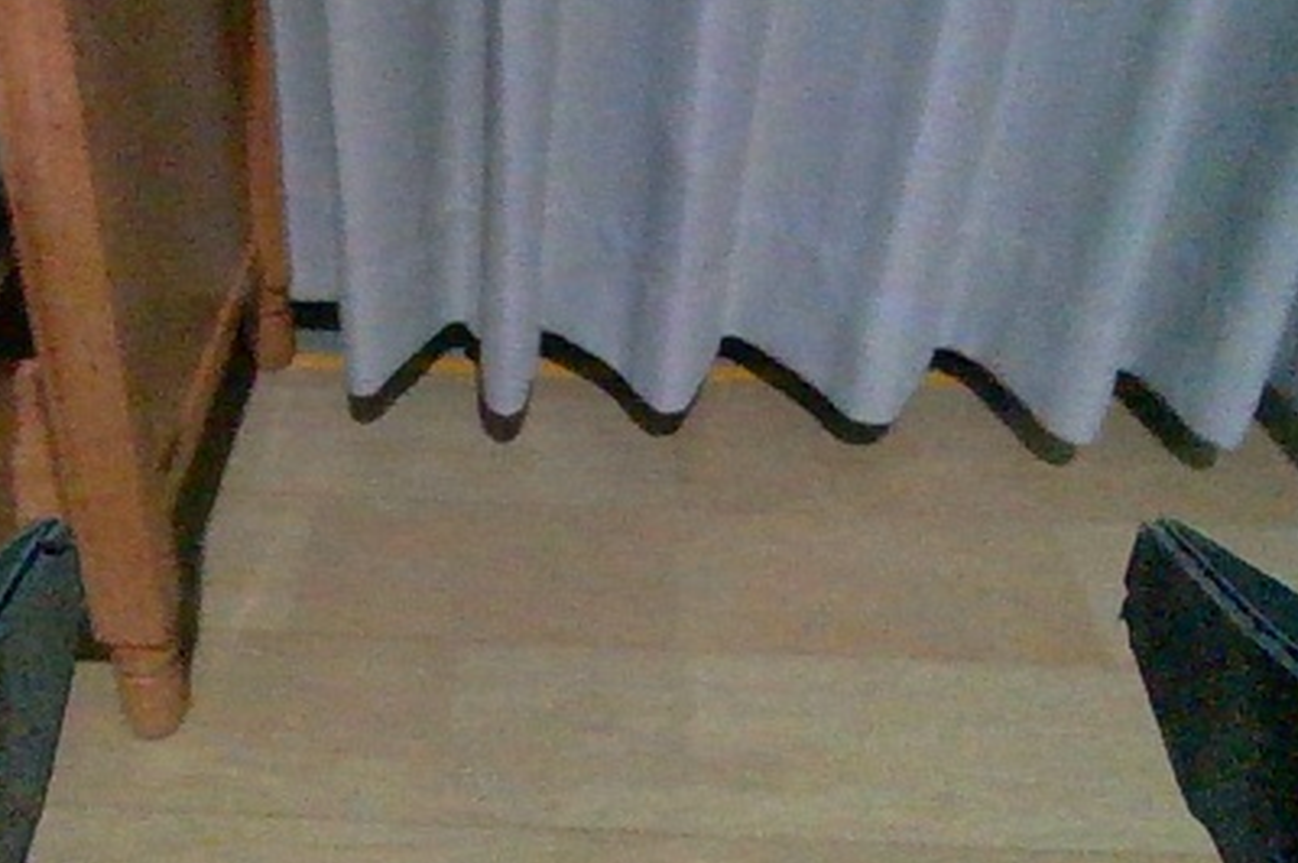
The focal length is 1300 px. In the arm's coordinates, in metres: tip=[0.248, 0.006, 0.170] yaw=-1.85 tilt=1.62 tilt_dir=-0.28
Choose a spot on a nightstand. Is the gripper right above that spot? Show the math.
Nightstand: pixel (89, 137)
Going straight down, the gripper lands: below the picture
Error right in the picture ≈ -0.166 m
Error up in the picture ≈ 0.387 m
Picture right, in the arm's axes = (cos(yaw), sin(yaw)) = (cos(-1.85), sin(-1.85)) = (-0.276, -0.961)
Picture up, in the arm's axes = (-sin(yaw), cos(yaw)) = (0.961, -0.276)
Move = error right · picture right + error up · picture up = -0.166 · (-0.276, -0.961) + 0.387 · (0.961, -0.276) = (0.418, 0.053) m
Goal = tip + move = (0.248, 0.006) + (0.418, 0.053) = (0.666, 0.059) m
Distance to move = √(0.418² + 0.053²) = 0.421 m
Lined up (within 0.02 m)? 0.421 ≥ 0.02, so no
